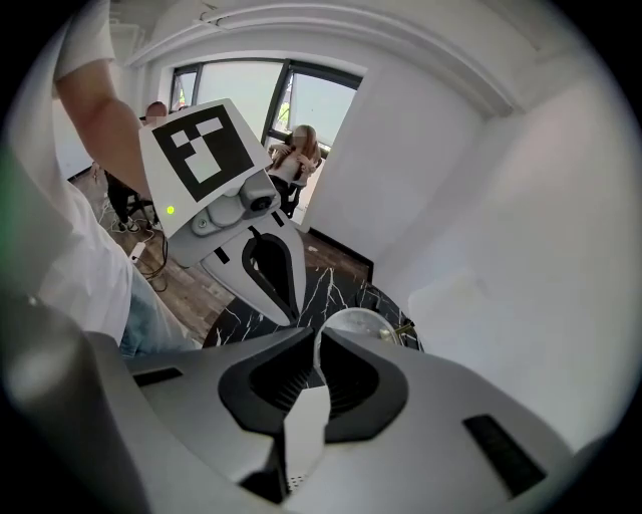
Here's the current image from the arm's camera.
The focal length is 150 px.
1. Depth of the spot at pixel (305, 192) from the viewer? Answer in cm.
190.9
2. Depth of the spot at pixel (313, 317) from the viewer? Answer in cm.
47.5
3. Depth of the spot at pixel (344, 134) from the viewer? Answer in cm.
116.2
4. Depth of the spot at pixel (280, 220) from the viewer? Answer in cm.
14.5
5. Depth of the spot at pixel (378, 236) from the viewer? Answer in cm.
170.1
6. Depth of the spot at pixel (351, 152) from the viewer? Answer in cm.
125.0
